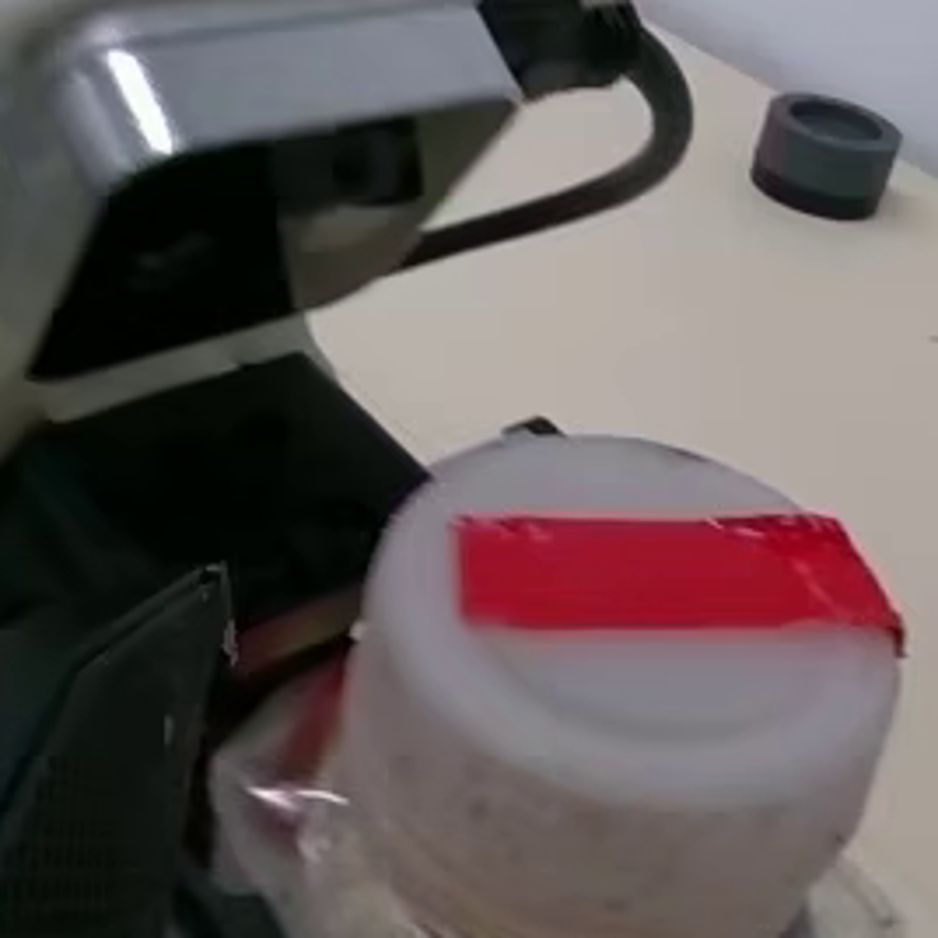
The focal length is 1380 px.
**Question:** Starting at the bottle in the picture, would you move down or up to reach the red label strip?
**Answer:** up

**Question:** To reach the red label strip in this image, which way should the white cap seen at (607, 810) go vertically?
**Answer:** up

